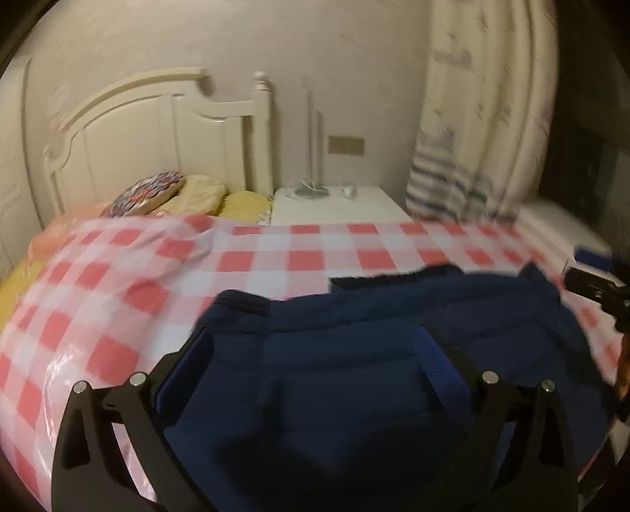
Prompt: depth of pixel <263, 123>
Response: 90.7 cm

Prompt: Distance of pixel <294, 344> relative to pixel <274, 106>?
Response: 104.8 cm

Prompt: Quick sanity check: pixel <204, 421> more than 30 cm out from the camera?
Response: nope

Prompt: Is it pixel <374, 110> or pixel <460, 95> that's closer to the camera?
Response: pixel <460, 95>

Prompt: Of pixel <177, 73> and pixel <294, 344>, which is a longer way from the camera?
Response: pixel <177, 73>

